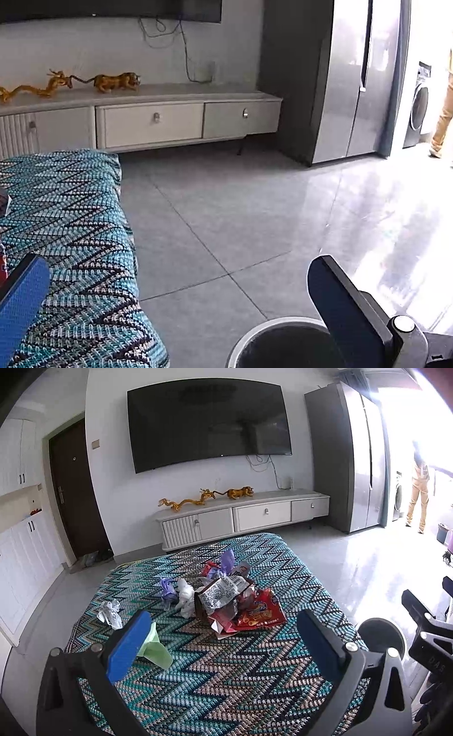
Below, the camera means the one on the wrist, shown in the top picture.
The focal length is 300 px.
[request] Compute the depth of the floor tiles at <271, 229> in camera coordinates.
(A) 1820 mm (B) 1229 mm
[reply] (B) 1229 mm
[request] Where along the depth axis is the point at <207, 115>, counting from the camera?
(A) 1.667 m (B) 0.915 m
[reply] (A) 1.667 m
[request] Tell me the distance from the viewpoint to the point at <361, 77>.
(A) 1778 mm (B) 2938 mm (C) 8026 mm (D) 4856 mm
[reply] (A) 1778 mm
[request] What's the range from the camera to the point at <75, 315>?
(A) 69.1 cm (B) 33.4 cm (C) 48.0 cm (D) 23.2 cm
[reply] (D) 23.2 cm
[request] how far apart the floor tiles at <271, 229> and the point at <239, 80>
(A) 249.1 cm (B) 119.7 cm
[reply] (B) 119.7 cm
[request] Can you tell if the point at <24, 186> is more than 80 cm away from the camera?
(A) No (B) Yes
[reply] (A) No
